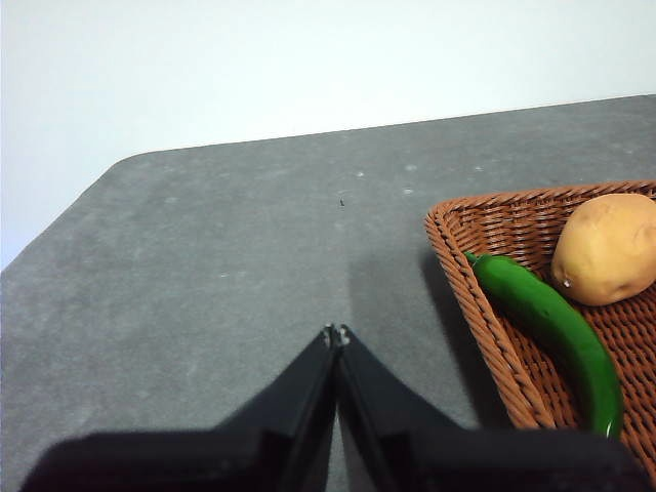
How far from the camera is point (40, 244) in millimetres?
504

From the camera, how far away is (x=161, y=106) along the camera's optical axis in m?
0.72

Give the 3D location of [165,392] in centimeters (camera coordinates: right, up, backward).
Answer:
(-10.9, -9.3, -29.9)

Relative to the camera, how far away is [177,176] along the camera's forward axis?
65.4cm

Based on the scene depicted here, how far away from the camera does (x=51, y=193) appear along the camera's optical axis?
775 mm

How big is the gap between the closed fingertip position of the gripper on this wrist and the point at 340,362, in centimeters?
2.5

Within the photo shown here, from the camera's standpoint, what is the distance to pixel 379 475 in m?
0.07

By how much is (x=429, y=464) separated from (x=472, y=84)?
764mm

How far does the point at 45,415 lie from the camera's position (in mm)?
292

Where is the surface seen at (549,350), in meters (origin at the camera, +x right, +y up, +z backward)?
(0.125, -0.060, -0.272)

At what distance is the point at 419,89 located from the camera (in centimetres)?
73.2

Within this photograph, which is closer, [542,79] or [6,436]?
[6,436]

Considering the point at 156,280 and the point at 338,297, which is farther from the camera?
the point at 156,280

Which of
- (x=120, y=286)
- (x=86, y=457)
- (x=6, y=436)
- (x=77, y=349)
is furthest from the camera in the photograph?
(x=120, y=286)

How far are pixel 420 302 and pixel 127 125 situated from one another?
1.941 feet

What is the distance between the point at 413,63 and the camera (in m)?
0.71

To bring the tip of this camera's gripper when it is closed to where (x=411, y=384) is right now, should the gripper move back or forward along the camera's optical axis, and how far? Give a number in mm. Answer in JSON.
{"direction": "forward", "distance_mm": 152}

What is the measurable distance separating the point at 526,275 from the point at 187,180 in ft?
1.58

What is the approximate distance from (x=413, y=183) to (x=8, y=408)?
42.8 cm

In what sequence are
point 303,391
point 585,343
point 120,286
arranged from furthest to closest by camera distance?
point 120,286, point 585,343, point 303,391

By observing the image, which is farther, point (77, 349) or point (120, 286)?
point (120, 286)

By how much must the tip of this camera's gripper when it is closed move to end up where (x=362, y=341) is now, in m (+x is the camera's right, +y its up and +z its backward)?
(0.019, -0.039, -0.190)

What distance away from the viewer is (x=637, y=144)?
22.85 inches

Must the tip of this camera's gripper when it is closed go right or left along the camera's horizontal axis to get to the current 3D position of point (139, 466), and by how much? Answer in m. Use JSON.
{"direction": "left", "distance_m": 0.022}

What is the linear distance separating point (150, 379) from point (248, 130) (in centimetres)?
51.5

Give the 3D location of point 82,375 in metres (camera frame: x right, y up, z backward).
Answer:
(-0.173, -0.088, -0.320)

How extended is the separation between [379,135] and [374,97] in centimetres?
6.3
